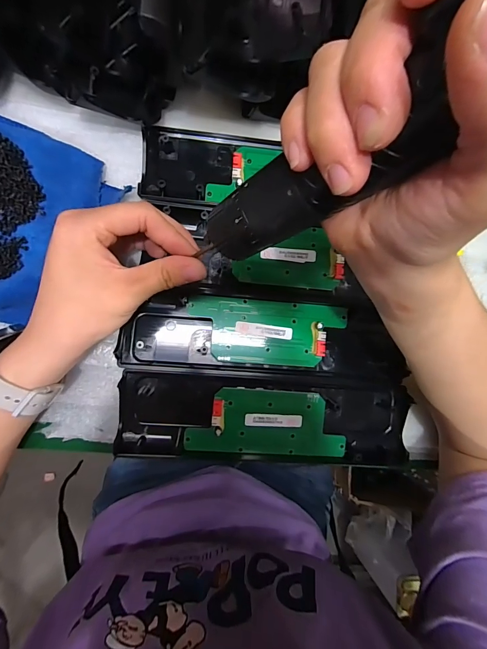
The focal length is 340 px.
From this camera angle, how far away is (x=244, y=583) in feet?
0.839

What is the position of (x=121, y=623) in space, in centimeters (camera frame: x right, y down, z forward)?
(-8.1, 20.0, 22.7)

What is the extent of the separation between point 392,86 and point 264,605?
296 mm

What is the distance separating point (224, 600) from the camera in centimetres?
24.9

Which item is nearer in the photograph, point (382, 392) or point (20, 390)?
point (20, 390)

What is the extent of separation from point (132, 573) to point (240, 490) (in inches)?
6.31

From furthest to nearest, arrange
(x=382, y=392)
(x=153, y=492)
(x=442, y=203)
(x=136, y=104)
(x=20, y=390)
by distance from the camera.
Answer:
(x=153, y=492) → (x=382, y=392) → (x=136, y=104) → (x=20, y=390) → (x=442, y=203)

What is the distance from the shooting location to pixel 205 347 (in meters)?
0.291

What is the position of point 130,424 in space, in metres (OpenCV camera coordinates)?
(-0.093, 0.082, 0.282)

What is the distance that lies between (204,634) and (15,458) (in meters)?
0.968

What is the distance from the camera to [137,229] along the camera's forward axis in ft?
0.695

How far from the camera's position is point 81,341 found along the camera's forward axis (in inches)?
8.28

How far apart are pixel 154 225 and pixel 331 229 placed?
0.363 ft

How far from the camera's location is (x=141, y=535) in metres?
0.375

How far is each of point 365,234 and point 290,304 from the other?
15.1cm

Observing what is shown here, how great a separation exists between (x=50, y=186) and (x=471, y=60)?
0.294 meters

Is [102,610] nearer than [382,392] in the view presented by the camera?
Yes

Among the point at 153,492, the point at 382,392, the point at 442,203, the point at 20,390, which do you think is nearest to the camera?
the point at 442,203

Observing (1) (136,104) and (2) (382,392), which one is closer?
(1) (136,104)

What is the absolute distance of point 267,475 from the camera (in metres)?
0.443

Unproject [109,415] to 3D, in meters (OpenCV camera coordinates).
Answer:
(-0.111, 0.076, 0.284)

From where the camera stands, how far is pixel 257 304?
0.294 metres

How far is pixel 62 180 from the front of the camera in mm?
277
